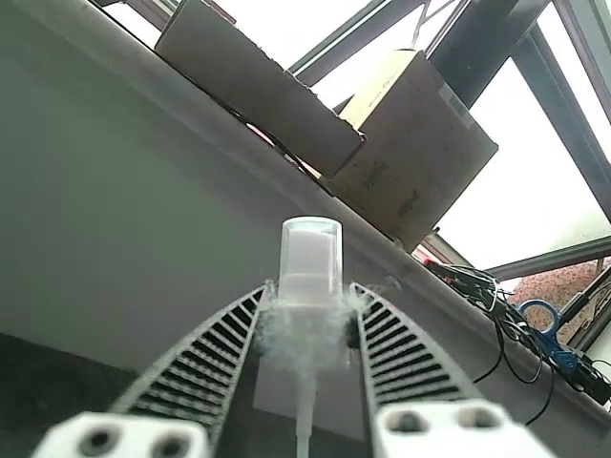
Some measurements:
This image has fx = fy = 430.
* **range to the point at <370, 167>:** 53.1 centimeters.
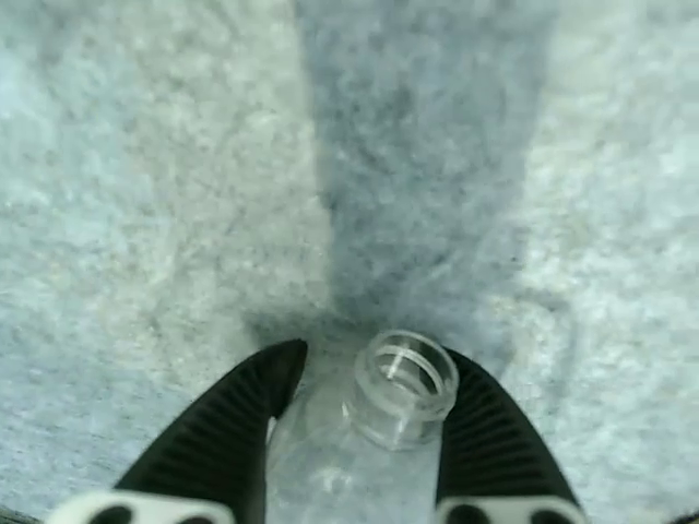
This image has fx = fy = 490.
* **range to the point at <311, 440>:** 10.3 centimeters.
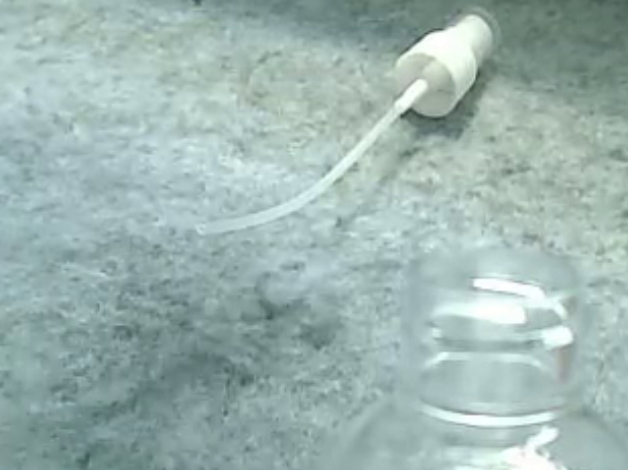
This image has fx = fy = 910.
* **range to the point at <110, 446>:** 22.9 centimeters.
